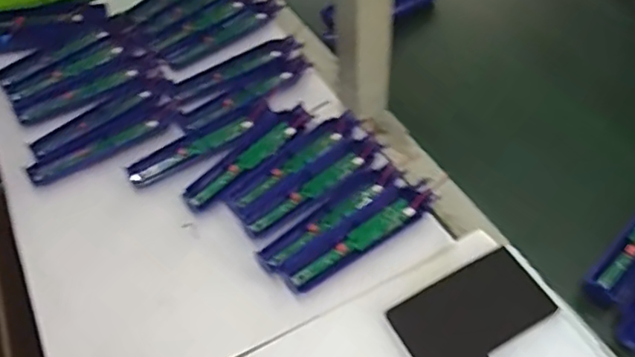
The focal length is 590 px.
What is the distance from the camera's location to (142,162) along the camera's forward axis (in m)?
0.627

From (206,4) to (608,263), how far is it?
23.02 inches

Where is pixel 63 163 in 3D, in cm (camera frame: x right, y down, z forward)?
(-26.8, -1.5, 62.3)

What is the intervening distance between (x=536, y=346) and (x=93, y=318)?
0.382 m

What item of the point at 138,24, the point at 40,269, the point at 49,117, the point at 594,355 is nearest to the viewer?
the point at 594,355

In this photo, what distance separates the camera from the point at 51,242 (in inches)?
22.21

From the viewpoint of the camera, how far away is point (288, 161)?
0.619 m

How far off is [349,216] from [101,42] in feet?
1.345

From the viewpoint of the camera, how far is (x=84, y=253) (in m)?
0.558

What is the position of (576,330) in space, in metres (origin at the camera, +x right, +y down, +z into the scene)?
(0.224, 0.132, 0.511)

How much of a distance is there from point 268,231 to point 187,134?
0.162 meters

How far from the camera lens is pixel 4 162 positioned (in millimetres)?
626

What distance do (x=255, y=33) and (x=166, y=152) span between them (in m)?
0.222

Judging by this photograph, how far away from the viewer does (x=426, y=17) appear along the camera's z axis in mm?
835

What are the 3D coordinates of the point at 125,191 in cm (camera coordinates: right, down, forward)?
(-19.7, 1.3, 60.4)

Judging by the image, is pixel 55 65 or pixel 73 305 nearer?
pixel 73 305

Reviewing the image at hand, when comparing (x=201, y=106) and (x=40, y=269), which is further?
(x=201, y=106)

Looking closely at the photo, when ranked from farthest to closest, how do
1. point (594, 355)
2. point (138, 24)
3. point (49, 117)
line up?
1. point (138, 24)
2. point (49, 117)
3. point (594, 355)

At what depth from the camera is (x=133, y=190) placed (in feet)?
1.988

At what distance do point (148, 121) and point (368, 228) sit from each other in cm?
28.0

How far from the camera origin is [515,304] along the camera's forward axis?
0.517 meters

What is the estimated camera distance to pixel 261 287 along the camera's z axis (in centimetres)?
53.2

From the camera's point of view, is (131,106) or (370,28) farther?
(131,106)
